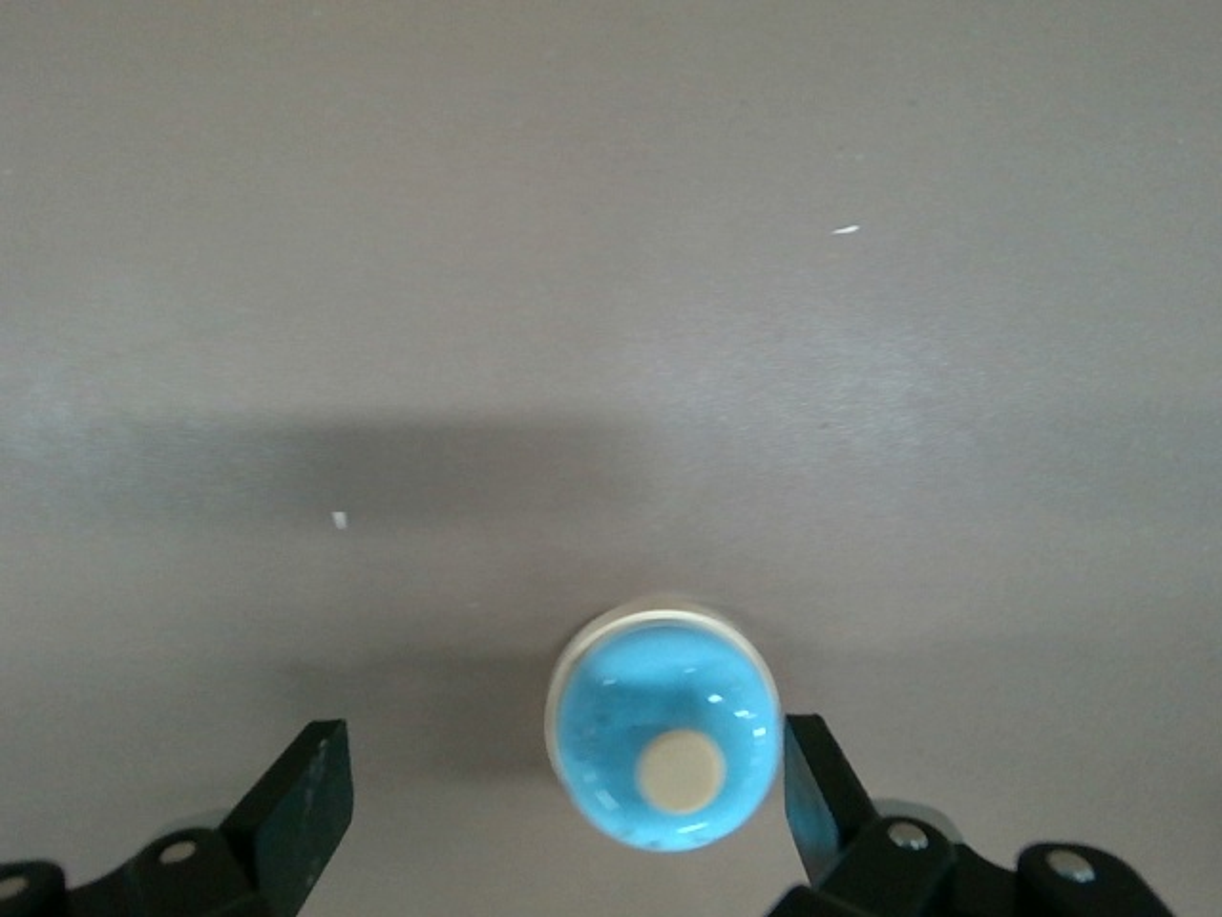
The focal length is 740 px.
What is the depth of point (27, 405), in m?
0.213
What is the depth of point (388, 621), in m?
0.215
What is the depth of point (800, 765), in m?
0.133
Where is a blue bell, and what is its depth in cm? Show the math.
Position in the image: (663, 726)
Edges: (664, 610), (664, 851)
Apparent size = 851 - 610 = 241 px
Real size ≈ 6.0 cm
Distance from the camera = focal length * real size / apparent size = 740 * 6.0 / 241 = 18.4 cm
